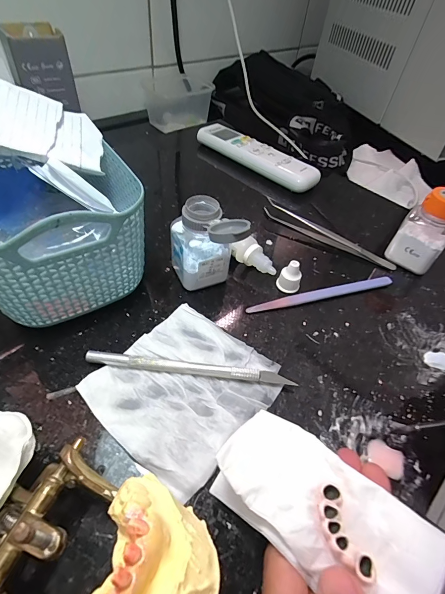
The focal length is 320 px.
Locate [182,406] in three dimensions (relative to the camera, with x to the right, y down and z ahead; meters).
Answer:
(-0.026, 0.070, 0.203)

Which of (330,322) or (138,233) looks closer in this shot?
(138,233)

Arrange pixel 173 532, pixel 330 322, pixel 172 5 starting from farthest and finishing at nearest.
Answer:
pixel 172 5, pixel 330 322, pixel 173 532

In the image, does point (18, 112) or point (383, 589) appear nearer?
point (383, 589)

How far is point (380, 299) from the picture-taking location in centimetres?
27.9

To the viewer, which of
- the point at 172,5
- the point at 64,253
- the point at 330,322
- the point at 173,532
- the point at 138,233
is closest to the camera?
the point at 173,532

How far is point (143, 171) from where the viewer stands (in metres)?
0.389

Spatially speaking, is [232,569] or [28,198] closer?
[232,569]

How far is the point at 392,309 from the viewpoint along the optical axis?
274 mm

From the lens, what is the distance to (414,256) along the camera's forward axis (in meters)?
0.295

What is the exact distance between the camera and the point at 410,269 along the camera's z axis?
0.304 m

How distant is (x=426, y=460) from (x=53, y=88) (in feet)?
1.566

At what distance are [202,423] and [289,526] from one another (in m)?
0.074

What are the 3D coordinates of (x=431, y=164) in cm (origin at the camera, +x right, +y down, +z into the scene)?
(30.8, -19.6, 47.0)

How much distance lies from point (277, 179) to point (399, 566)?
365 millimetres

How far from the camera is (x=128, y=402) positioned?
20.2cm

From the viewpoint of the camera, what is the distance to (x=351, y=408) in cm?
21.2

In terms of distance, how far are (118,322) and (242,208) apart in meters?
0.194

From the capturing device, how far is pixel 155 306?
0.255 metres

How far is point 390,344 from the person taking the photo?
250 mm

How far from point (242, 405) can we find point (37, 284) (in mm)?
147

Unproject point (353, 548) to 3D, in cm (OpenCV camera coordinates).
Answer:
(5.4, 10.4, 13.1)

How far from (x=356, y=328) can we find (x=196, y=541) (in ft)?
0.649
